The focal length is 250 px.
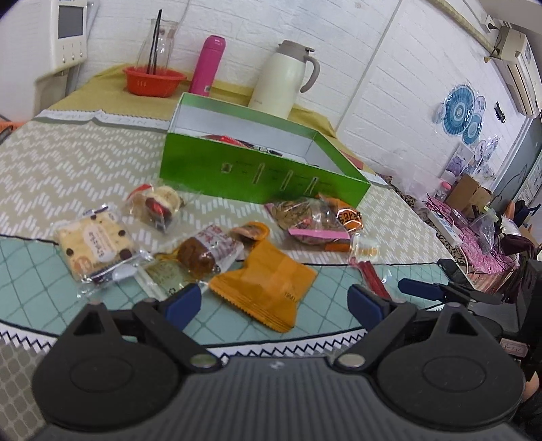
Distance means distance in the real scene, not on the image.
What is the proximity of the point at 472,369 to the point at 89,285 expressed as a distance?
0.22 metres

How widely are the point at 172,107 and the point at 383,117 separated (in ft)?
2.79

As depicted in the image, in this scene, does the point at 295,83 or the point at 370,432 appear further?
the point at 295,83

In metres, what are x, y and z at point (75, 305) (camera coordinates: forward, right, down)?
(0.128, -0.144, 0.056)

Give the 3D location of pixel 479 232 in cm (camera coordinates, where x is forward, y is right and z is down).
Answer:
(111.0, 114.5, 3.8)

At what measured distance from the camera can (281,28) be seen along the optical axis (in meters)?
0.62

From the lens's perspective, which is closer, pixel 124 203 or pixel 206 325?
pixel 206 325

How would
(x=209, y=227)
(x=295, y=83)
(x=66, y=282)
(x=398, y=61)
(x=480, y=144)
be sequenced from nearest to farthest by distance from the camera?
(x=66, y=282)
(x=209, y=227)
(x=295, y=83)
(x=398, y=61)
(x=480, y=144)

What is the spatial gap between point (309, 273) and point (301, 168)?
0.13 metres

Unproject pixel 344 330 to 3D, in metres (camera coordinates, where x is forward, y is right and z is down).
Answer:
(0.212, 0.060, 0.096)

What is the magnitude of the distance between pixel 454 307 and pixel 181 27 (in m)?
0.85

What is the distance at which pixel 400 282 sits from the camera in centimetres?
27.9

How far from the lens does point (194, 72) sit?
0.59m

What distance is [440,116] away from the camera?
1.02m

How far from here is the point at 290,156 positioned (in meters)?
0.51

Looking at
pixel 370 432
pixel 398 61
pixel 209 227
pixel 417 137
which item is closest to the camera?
pixel 370 432

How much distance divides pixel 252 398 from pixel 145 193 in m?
0.22

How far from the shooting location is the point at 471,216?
4.146ft

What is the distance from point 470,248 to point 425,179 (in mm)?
526

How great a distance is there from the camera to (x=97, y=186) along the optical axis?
22.2 centimetres

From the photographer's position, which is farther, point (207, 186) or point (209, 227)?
point (207, 186)

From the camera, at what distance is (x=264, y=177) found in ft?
0.96

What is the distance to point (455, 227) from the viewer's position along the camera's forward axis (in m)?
1.00
